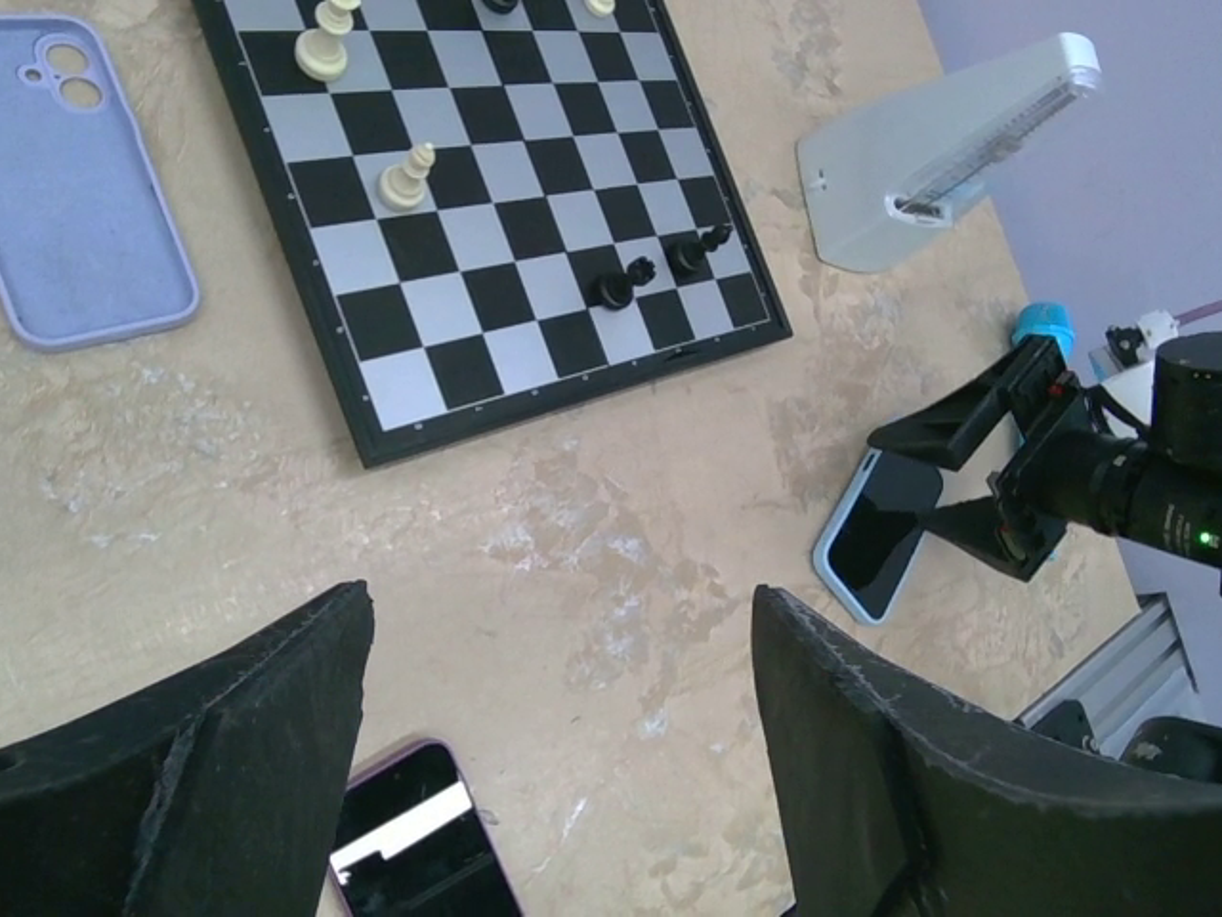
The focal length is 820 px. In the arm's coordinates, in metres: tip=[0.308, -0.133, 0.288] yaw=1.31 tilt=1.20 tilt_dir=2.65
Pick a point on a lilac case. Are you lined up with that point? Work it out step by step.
Lilac case: pixel (48, 163)
Where the gripper would land, going straight down: (281, 668)
Offset right in the picture ~ -0.127 m
Offset up in the picture ~ 0.216 m
Picture right, in the arm's axes = (cos(yaw), sin(yaw)) = (cos(1.31), sin(1.31)) = (0.258, 0.966)
Picture up, in the arm's axes = (-sin(yaw), cos(yaw)) = (-0.966, 0.258)
Move = offset right * picture right + offset up * picture up = -0.127 * (0.258, 0.966) + 0.216 * (-0.966, 0.258) = (-0.241, -0.067) m
Target = tip + move = (0.308, -0.133) + (-0.241, -0.067) = (0.067, -0.200) m
Length of the move = sqrt((-0.241)**2 + (-0.067)**2) = 0.250 m
Lined up (within 0.02 m)? 0.250 >= 0.02, so no
